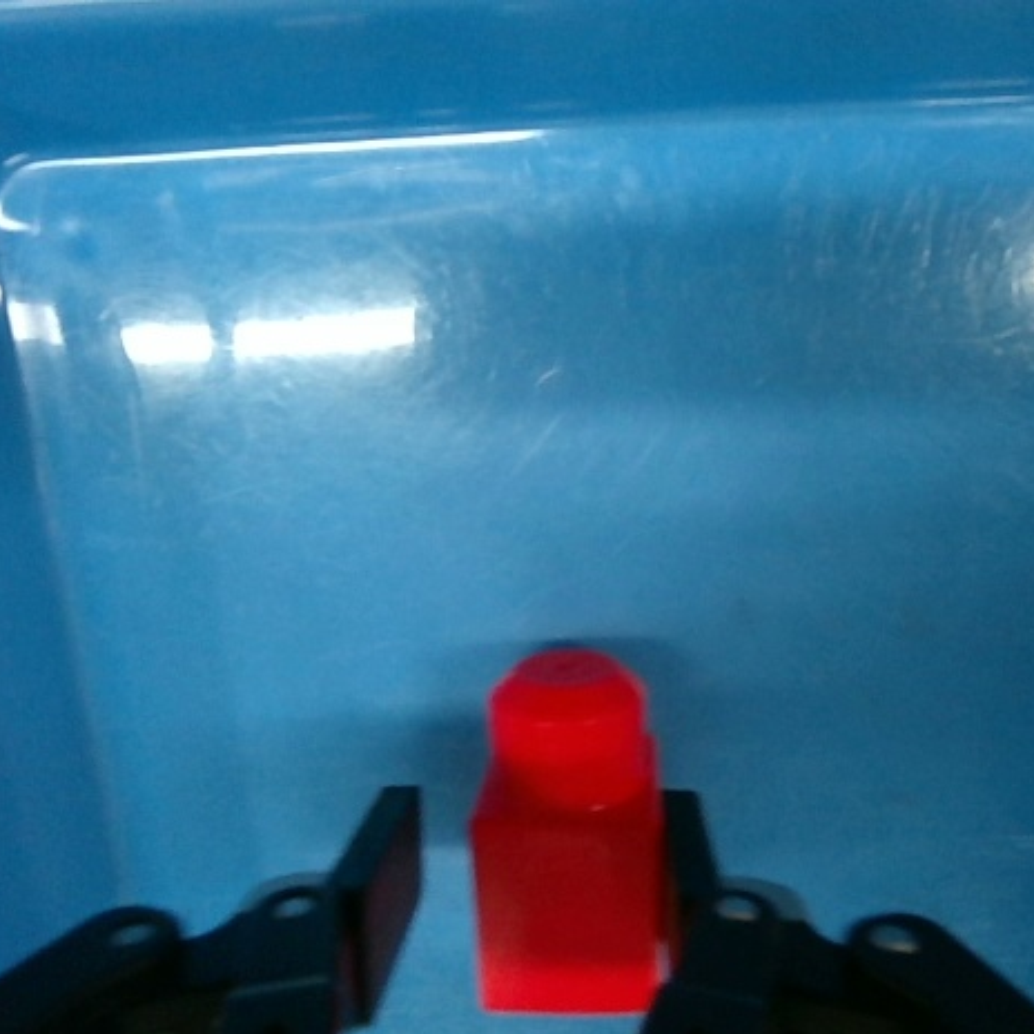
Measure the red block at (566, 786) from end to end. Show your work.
Real size ≈ 6.0 cm
Endpoints: (566, 649), (566, 1012)
Size in the image = 1012 - 649 = 363 px
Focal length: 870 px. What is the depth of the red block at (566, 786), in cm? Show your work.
Distance = focal length * real size / size in the image = 870 * 6.0 / 363 = 14.4 cm
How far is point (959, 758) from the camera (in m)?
0.164
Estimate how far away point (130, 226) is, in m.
0.144
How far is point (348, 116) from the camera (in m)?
0.134
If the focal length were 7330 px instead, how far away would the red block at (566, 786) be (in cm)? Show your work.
Distance = focal length * real size / size in the image = 7330 * 6.0 / 363 = 121.2 cm
